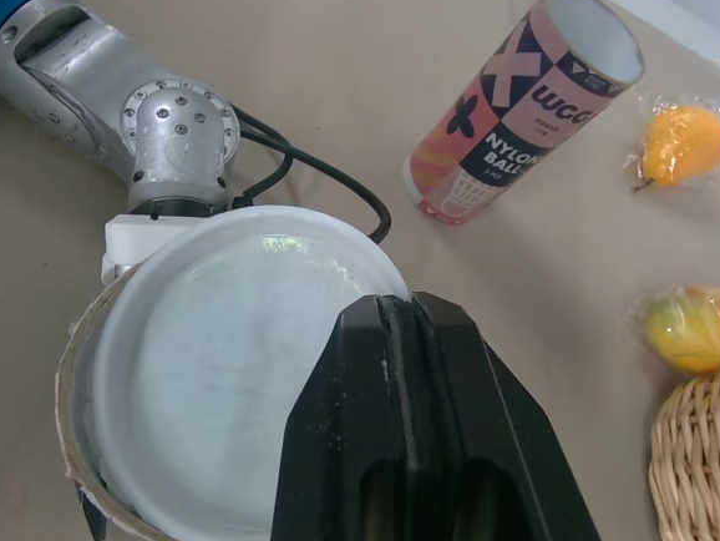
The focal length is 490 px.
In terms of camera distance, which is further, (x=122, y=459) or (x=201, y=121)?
(x=201, y=121)

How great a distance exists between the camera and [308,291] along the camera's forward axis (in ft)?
0.358

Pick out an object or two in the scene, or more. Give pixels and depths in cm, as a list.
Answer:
- white lid (237, 352): 10.6 cm

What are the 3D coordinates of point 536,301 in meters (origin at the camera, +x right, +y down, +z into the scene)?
(0.129, 0.022, 0.361)

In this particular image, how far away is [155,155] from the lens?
22.7 cm

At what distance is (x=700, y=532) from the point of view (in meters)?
0.294

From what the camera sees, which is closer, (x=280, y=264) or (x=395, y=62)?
(x=280, y=264)

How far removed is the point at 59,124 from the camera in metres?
0.236

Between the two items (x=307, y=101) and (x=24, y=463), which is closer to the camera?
(x=24, y=463)

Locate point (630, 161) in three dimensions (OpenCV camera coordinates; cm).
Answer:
(26.7, -10.8, 48.3)

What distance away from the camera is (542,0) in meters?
0.254

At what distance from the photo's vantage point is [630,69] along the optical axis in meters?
0.251

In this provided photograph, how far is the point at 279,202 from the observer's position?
1.000 ft

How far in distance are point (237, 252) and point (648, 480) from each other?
35.0 cm

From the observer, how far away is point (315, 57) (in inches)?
14.71

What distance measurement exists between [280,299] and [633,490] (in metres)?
0.326

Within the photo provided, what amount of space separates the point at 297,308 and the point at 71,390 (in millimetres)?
47

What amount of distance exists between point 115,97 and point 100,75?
0.041 feet
